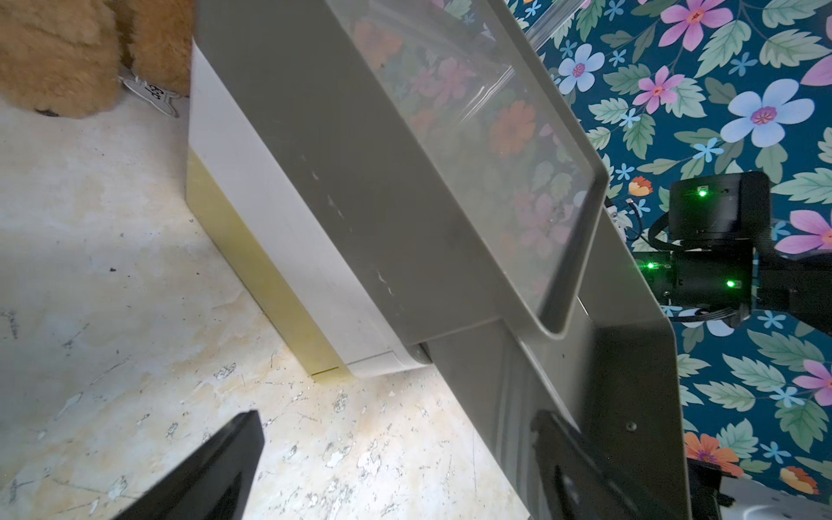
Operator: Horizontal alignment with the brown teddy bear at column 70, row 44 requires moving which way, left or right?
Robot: Left!
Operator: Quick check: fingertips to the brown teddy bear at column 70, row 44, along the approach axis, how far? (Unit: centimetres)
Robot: 15.5cm along the approach axis.
